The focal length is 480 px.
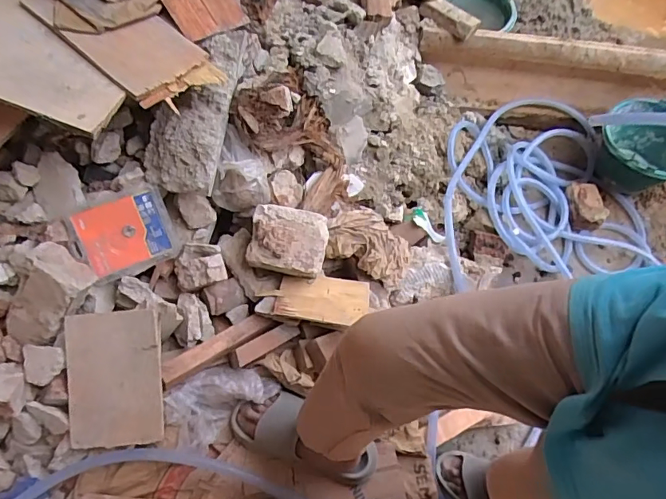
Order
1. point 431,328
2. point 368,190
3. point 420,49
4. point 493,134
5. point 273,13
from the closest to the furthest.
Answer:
1. point 431,328
2. point 273,13
3. point 368,190
4. point 420,49
5. point 493,134

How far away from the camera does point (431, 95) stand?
52.96 inches

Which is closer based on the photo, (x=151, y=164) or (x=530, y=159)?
(x=151, y=164)

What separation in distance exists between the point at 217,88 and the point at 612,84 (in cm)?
116.1

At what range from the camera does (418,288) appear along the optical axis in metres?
1.13

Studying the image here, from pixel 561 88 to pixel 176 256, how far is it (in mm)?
1205

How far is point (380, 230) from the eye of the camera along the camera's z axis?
1.03m

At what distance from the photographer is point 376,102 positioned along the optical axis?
1098mm

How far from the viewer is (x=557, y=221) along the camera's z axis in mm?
1377

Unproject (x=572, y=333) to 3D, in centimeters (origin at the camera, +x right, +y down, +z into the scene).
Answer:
(21.8, 7.6, 44.0)

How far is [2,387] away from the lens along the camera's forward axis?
77.6 cm

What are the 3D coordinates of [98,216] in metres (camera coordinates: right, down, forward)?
(-0.419, -0.060, 0.852)

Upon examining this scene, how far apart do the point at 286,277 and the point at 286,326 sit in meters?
0.10

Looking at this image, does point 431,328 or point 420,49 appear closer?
point 431,328

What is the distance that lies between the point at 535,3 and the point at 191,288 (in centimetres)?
145.8

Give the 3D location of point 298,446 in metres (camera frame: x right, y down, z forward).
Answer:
(-0.060, 0.343, 0.844)

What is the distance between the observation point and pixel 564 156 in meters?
1.49

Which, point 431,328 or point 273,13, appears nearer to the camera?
point 431,328

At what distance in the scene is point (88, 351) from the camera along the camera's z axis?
0.81m

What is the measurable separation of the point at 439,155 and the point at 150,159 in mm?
731

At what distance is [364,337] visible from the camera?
535mm

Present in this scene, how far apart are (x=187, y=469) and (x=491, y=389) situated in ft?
1.99

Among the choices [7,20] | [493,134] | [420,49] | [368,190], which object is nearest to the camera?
[7,20]
